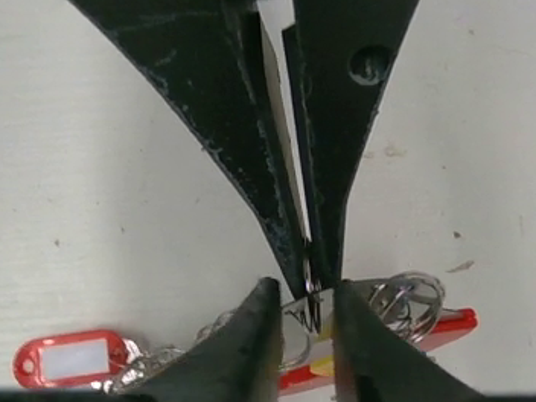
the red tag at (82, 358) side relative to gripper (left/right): Left
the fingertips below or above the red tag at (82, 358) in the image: Above
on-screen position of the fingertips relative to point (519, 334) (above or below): Above
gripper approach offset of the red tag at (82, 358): 3.7 cm
